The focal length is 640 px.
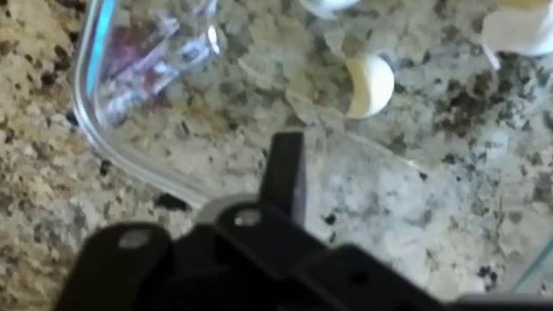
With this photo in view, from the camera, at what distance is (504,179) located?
255 millimetres

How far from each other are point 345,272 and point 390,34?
6.18 inches

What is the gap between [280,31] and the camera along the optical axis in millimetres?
248

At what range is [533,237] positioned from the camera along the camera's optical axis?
0.264 metres

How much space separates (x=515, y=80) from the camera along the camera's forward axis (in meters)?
0.229

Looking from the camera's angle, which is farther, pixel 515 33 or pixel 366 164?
pixel 366 164

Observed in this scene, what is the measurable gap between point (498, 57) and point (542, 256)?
0.075 m

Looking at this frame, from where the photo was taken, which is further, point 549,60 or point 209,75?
point 209,75

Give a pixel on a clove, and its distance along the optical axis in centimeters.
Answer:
[370, 88], 23.3 centimeters

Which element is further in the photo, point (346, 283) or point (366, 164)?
point (366, 164)

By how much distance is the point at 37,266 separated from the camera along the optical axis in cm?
37.0

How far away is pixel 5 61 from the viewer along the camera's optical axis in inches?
11.87

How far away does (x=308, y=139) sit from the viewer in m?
0.271

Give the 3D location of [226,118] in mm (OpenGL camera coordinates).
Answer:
(-21, 16, -279)

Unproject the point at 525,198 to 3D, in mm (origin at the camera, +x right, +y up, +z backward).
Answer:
(103, -18, -256)

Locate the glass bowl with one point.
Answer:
(112, 1)

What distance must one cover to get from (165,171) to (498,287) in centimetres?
15.9

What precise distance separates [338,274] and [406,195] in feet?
0.600

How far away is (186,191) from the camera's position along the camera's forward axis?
232 mm
